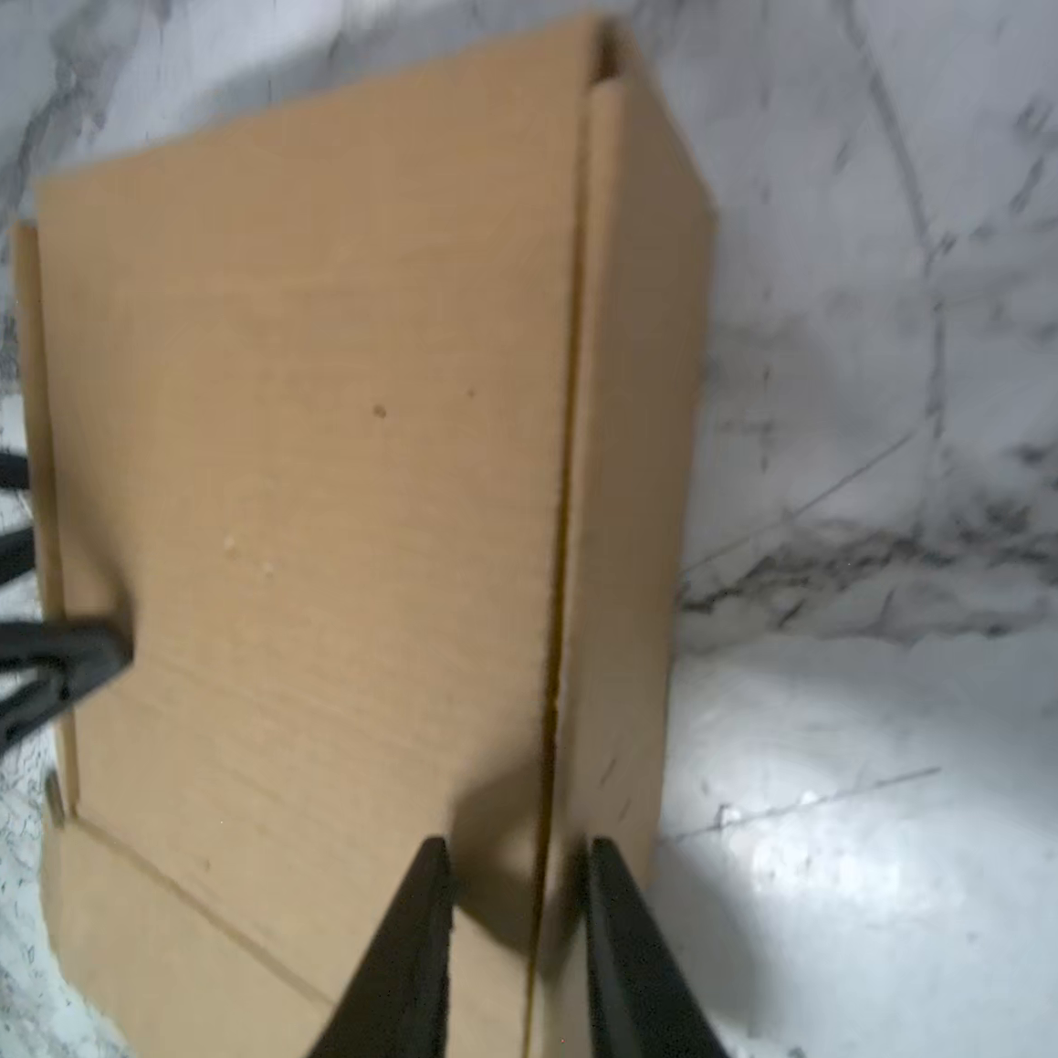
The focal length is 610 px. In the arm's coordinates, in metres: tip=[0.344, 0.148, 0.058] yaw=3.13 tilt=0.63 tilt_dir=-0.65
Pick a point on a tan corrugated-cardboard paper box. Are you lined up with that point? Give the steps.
Tan corrugated-cardboard paper box: pixel (365, 309)
Going straight down, the gripper lands at: (527, 881)
Gap right in the image ≈ -0.026 m
Gap up in the image ≈ 0.082 m
Image right, in the arm's axes = (cos(yaw), sin(yaw)) = (cos(3.13), sin(3.13)) = (-1.000, 0.012)
Image up, in the arm's axes = (-sin(yaw), cos(yaw)) = (-0.012, -1.000)
Move = gap right × image right + gap up × image up = -0.026 × (-1.000, 0.012) + 0.082 × (-0.012, -1.000) = (0.025, -0.082) m
Target = tip + move = (0.344, 0.148) + (0.025, -0.082) = (0.369, 0.066) m
Distance to move = √(0.025² + (-0.082)²) = 0.086 m
Lined up (within 0.02 m)? 0.086 ≥ 0.02, so no
